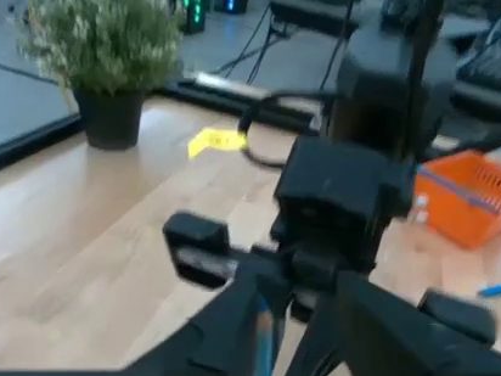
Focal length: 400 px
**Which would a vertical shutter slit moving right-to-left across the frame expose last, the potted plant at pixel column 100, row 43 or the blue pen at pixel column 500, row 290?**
the potted plant

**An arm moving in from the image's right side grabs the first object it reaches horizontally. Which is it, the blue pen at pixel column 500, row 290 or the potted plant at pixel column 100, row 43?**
the blue pen

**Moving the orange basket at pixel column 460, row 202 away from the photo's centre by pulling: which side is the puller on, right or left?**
right

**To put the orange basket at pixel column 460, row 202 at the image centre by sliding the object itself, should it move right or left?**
left

